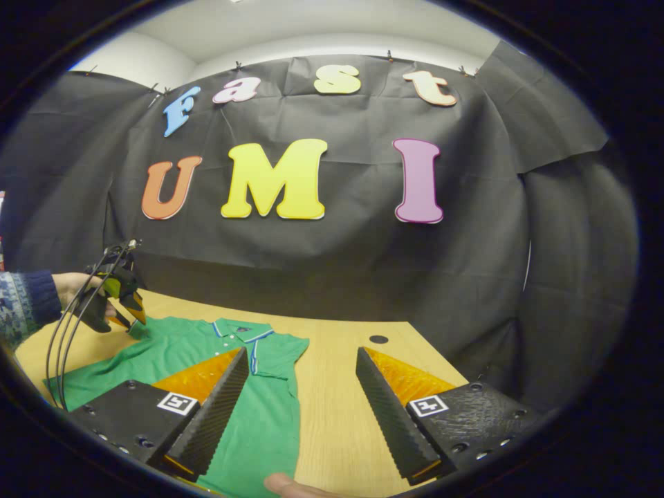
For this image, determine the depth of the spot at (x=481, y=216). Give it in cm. About 58.4 centimetres from the camera.
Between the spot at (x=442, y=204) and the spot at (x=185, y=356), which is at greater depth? Looks like the spot at (x=442, y=204).
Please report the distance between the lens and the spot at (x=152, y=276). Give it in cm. Depth: 65.7 centimetres.
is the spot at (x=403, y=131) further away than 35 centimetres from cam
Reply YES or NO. YES
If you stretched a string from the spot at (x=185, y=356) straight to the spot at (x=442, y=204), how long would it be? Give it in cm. About 81.5 centimetres, straight-line.
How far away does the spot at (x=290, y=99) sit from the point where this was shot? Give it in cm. I'd estimate 69.5 centimetres.
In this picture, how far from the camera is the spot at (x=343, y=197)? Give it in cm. Its depth is about 64.5 centimetres.
